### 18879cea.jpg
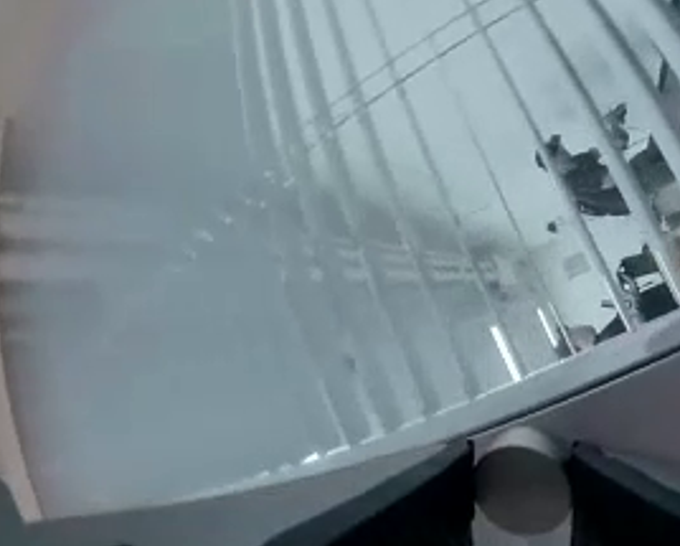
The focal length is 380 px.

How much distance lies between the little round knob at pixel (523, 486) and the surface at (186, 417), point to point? The distance of the little round knob at pixel (523, 486) from the surface at (186, 417) is about 9.4 inches.
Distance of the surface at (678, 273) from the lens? From the viewpoint of this photo, the surface at (678, 273) is 3.3 inches away.
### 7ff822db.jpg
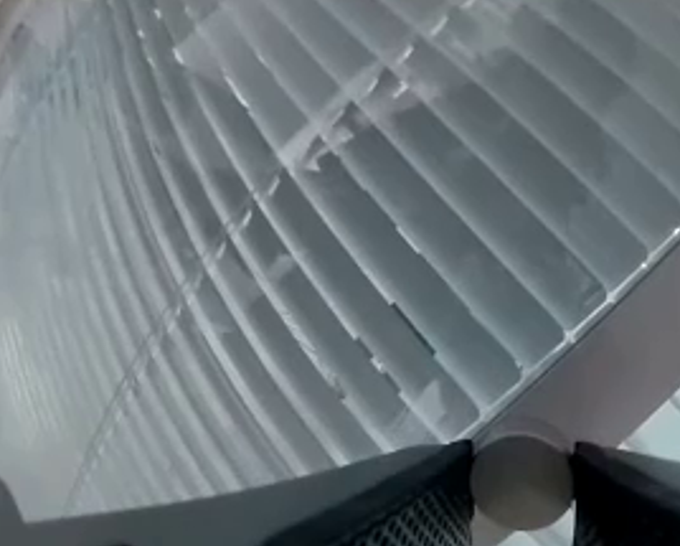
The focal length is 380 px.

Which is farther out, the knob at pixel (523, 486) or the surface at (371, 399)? When the knob at pixel (523, 486) and the surface at (371, 399) are compared by camera distance, the farther is the surface at (371, 399).
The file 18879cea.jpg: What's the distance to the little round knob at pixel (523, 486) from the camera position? The z-distance from the camera to the little round knob at pixel (523, 486) is 3.7 inches.
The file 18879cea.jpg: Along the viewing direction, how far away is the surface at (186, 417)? Looking through the camera, the surface at (186, 417) is about 10.8 inches away.
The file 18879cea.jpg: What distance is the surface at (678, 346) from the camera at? The photo places the surface at (678, 346) at a depth of 3.1 inches.
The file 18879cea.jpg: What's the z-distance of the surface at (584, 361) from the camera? The surface at (584, 361) lies at roughly 3.9 inches from the camera.
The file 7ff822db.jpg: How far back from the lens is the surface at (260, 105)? The distance between the camera and the surface at (260, 105) comes out to 8.6 inches.
